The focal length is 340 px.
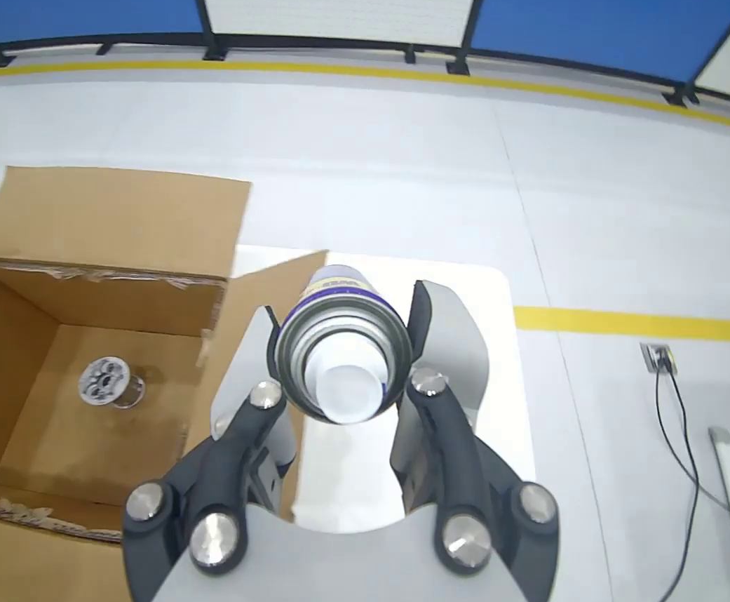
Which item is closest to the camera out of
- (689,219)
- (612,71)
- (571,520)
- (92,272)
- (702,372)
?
(92,272)

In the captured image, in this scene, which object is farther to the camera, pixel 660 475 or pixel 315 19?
pixel 315 19

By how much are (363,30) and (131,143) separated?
1465mm

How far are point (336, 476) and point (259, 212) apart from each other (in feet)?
3.971

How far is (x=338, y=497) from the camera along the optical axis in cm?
39.3

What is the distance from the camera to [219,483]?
0.213ft

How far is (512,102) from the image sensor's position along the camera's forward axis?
76.93 inches

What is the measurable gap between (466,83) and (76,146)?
7.046 feet

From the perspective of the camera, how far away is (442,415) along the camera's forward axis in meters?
0.080

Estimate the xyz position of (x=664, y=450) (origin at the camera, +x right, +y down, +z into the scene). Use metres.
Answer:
(0.931, 0.468, 1.032)

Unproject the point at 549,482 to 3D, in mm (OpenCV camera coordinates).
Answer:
(515, 517, 956)

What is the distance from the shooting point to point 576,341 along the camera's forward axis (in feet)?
3.970

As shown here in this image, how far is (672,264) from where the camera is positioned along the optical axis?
145.1cm

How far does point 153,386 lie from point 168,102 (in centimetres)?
191.2

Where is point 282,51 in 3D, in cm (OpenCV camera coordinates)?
(-52.4, -155.4, 203.3)

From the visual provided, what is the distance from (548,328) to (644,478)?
0.511 meters

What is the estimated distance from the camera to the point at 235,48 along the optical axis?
79.16 inches

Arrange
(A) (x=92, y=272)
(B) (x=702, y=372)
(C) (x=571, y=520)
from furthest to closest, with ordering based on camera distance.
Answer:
(B) (x=702, y=372) → (C) (x=571, y=520) → (A) (x=92, y=272)

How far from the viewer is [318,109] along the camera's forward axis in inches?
69.78

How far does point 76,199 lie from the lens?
0.345m

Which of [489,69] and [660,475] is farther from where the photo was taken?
[489,69]

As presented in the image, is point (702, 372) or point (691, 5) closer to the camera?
point (702, 372)

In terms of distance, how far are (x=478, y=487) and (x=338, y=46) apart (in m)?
2.543
